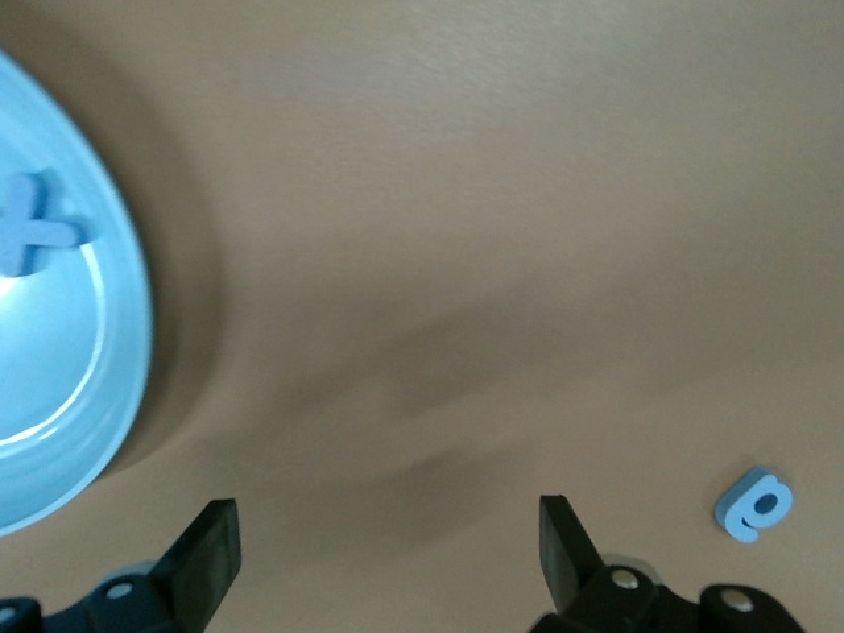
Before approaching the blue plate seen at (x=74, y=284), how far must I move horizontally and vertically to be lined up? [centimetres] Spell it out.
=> left: twelve centimetres; up: seven centimetres
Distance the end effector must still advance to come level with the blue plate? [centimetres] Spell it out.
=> three centimetres
